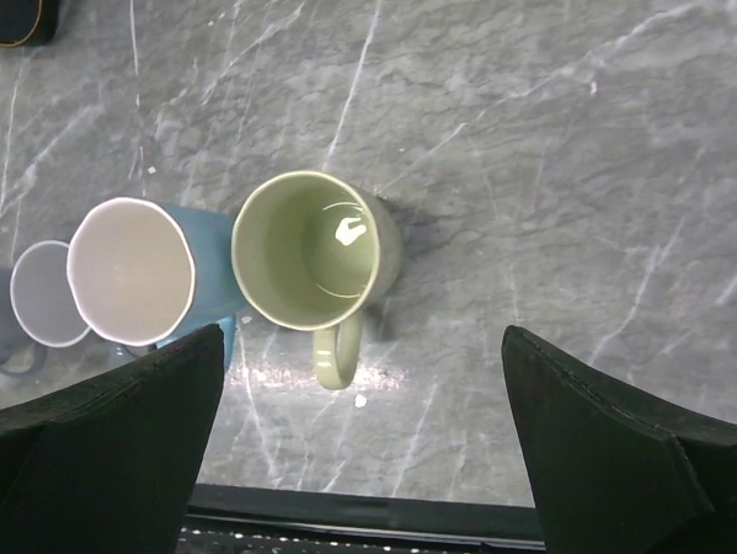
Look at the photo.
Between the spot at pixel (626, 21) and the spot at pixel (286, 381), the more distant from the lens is the spot at pixel (286, 381).
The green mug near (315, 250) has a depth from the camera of thirty-five centimetres.
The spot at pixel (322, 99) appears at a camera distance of thirty-five centimetres.
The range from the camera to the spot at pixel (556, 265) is thirty-two centimetres.
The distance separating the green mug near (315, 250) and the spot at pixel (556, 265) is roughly seventeen centimetres.
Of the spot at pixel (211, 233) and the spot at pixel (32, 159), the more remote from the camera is the spot at pixel (32, 159).
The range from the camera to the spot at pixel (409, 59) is thirty-three centimetres.
